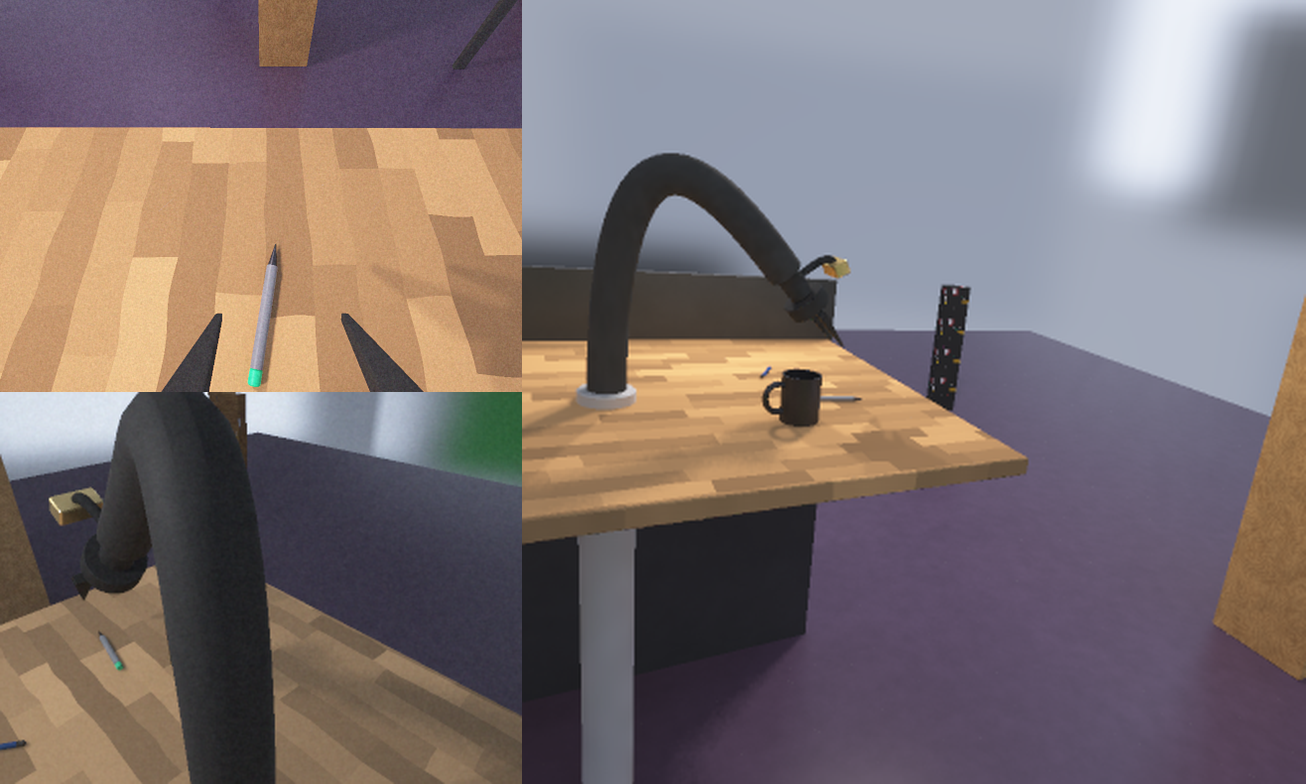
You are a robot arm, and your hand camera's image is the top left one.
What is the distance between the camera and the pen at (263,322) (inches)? Around 7.9 inches.
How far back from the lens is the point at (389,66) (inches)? Around 66.7 inches.
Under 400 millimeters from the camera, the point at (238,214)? Yes.
